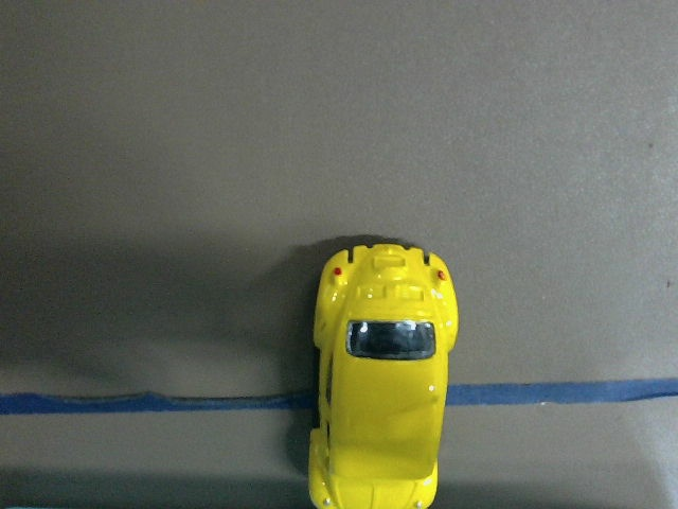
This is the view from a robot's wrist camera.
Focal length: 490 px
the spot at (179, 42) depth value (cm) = 14.7
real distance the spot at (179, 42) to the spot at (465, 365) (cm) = 14.7
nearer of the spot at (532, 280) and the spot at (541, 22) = spot at (541, 22)
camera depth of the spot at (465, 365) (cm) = 18.5
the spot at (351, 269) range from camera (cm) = 15.6
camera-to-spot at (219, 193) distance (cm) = 16.2
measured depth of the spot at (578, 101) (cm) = 15.2
